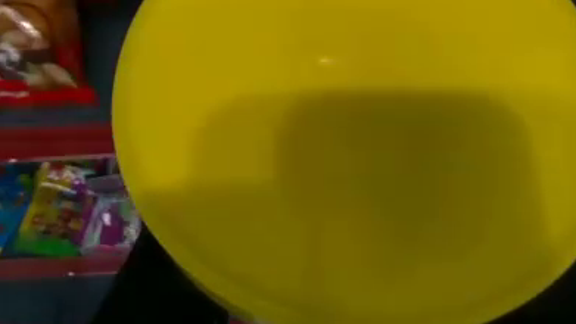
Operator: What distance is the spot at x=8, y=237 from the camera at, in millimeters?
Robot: 834mm
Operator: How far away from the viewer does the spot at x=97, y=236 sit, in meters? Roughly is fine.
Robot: 0.82m
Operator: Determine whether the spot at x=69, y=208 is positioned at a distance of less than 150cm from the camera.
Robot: Yes
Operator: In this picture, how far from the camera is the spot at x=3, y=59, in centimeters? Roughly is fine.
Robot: 45cm
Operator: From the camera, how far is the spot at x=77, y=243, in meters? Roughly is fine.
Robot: 0.82m
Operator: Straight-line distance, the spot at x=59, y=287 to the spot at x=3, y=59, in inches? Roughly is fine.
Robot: 33in
